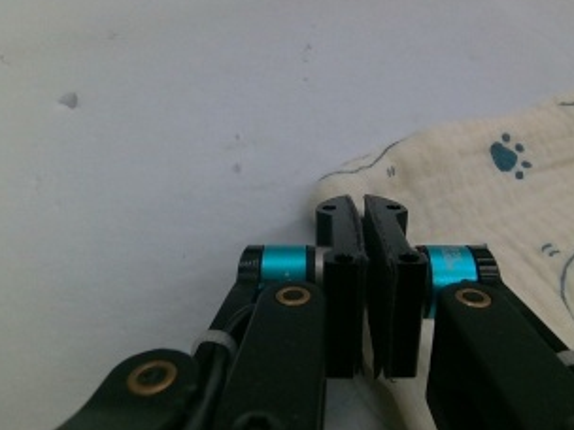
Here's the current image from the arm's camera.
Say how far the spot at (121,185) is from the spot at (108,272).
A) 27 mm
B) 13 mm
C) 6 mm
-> A
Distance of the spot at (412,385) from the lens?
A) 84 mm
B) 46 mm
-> A
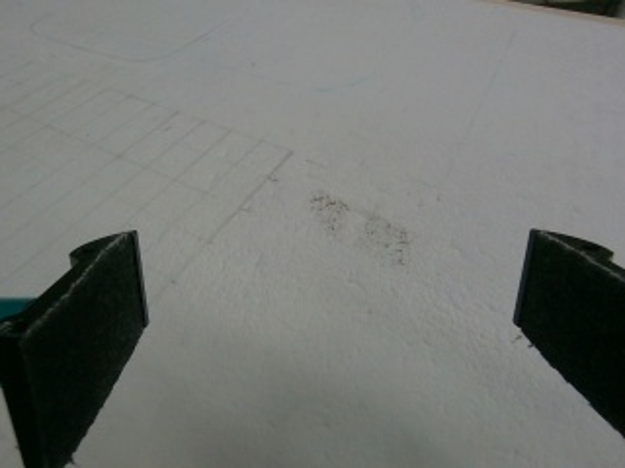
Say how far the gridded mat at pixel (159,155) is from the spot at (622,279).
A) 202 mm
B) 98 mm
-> A
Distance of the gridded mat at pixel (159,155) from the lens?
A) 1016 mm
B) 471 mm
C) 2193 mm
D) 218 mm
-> D
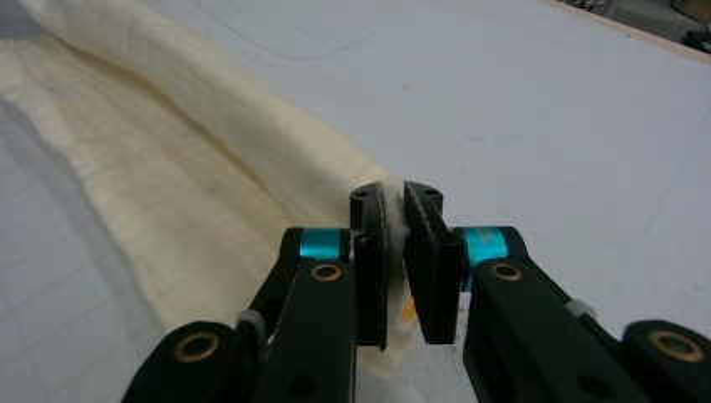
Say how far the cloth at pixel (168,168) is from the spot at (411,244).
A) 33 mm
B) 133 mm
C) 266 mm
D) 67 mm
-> B
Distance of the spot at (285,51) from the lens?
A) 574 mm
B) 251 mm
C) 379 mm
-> B
